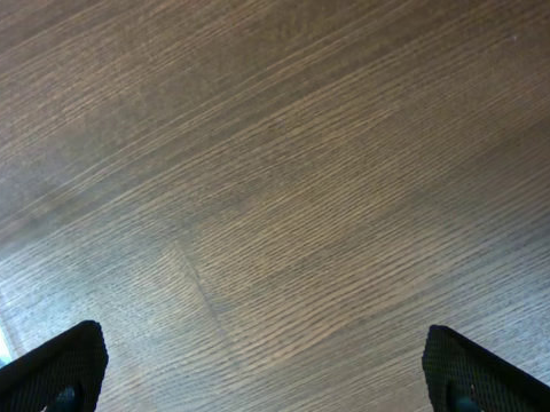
Q1. Measure the straight-line distance from the spot at (x=323, y=340) to the spot at (x=279, y=275). (Unit: cm)
A1. Around 5.0 cm.

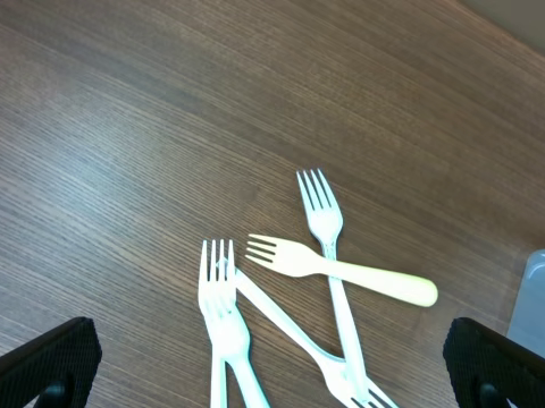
Q2. Measure the straight-line distance from the spot at (x=412, y=364) to the spot at (x=360, y=73). (Unit: cm)
A2. Around 25.0 cm.

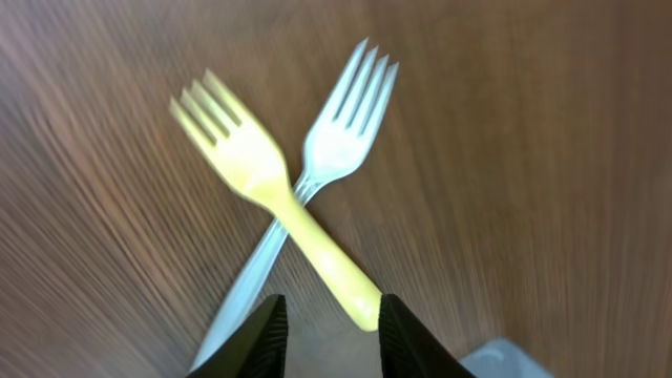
Q3. Measure the straight-line distance from the spot at (x=563, y=357) to the spot at (x=135, y=295). (Unit: cm)
A3. Around 32.8 cm.

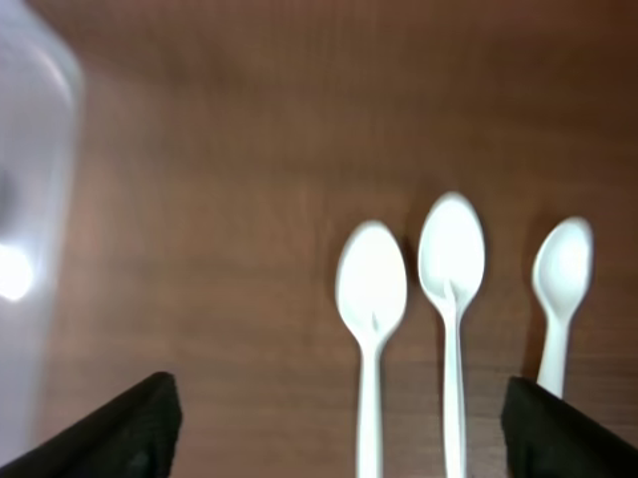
Q4. Measure the straight-line distance from the spot at (x=291, y=193) to the spot at (x=113, y=20). (Unit: cm)
A4. Around 14.1 cm.

